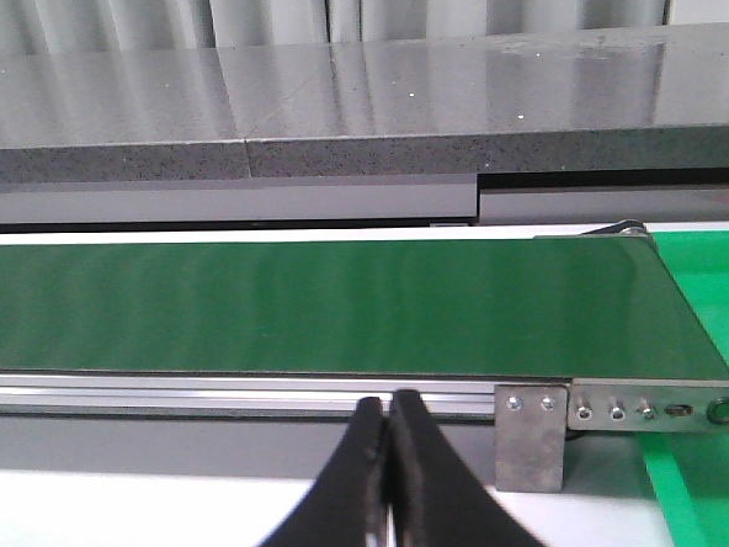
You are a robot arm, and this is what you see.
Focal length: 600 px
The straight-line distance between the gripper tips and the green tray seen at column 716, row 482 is 10in.
